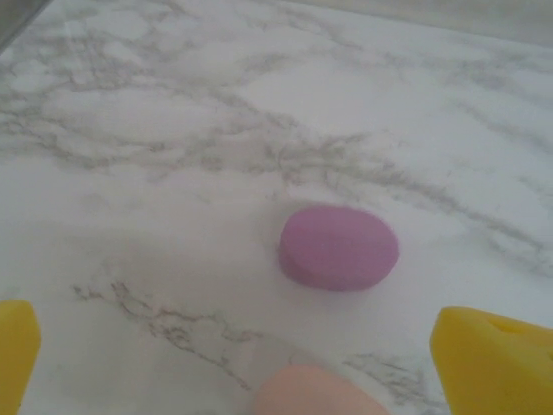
Prompt: Is the magenta-pink case at (338,247) less than 30 millimeters wide?
Response: No.

Prompt: From the magenta-pink case at (338,247), which vertical direction in the image leads to the peach case at (323,409)? Say up or down.
Response: Down.

